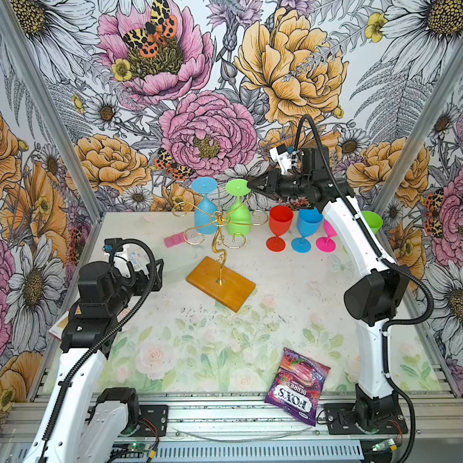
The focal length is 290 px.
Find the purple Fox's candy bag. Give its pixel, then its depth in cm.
(295, 388), 78.6 cm
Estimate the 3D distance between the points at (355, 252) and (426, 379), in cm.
53.0
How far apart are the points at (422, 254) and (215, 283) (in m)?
0.721
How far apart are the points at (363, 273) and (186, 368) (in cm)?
56.4
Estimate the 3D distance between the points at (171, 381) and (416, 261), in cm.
91.6
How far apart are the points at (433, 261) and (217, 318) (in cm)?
72.9
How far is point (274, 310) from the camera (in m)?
0.962
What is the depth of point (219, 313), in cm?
95.4
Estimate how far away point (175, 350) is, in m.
0.878
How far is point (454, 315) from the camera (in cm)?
87.2
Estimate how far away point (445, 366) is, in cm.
89.7
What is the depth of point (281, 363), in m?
0.841
